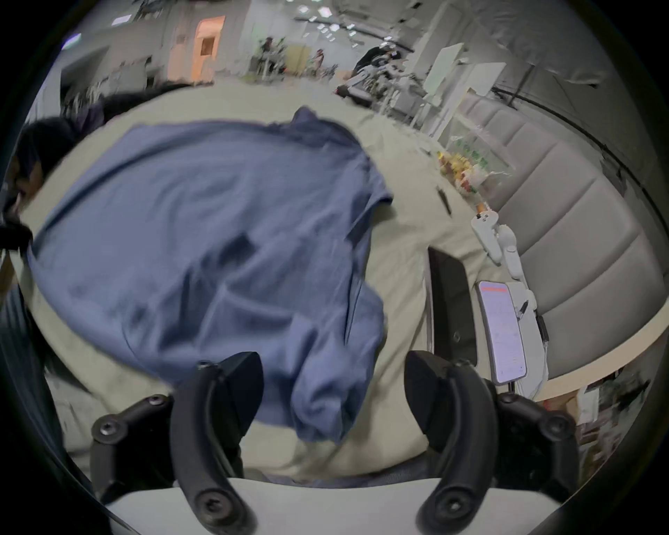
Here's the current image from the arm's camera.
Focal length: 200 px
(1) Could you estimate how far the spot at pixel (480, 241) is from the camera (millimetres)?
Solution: 347 mm
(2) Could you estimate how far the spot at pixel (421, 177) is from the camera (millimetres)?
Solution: 414 mm
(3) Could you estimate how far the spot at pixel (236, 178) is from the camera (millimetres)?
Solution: 241 mm
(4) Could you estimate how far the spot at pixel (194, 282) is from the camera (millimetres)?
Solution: 144 mm
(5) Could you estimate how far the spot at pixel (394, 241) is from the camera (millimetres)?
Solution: 256 mm
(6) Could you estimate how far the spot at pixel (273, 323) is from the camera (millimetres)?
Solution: 149 mm
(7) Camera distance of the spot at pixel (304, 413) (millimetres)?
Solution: 107 mm
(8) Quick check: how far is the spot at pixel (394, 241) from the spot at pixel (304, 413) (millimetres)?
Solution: 223 mm
